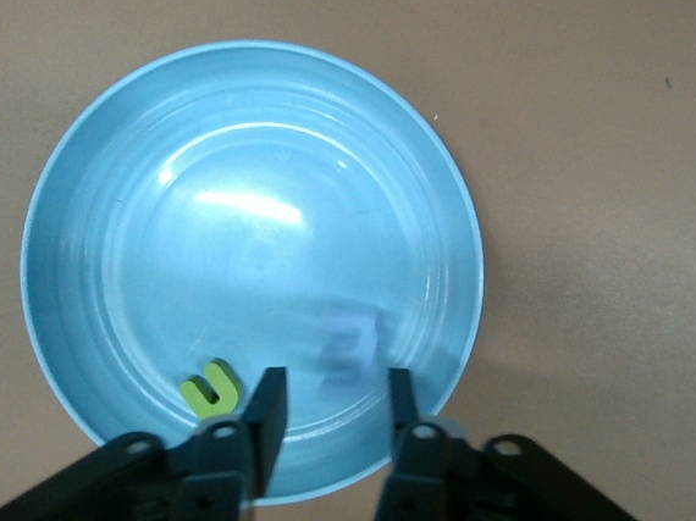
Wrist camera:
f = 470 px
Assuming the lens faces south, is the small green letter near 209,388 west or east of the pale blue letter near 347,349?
East.
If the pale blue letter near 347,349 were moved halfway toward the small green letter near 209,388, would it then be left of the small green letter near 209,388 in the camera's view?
No.
